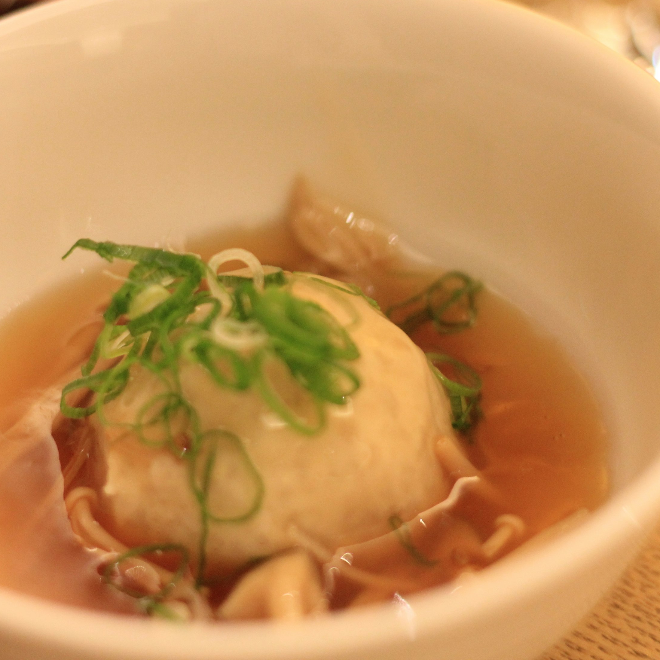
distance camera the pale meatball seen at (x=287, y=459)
7.5 in
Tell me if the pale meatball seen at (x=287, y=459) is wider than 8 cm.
no
